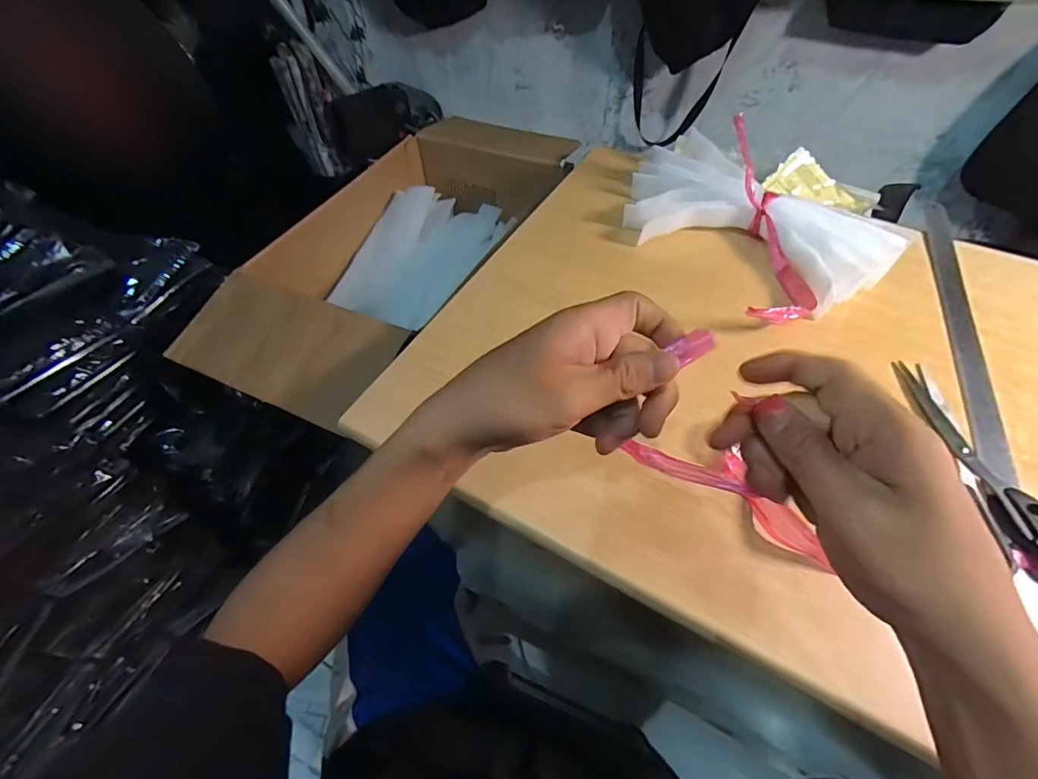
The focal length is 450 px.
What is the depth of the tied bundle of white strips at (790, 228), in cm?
53.6
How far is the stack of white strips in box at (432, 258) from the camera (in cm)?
75.2
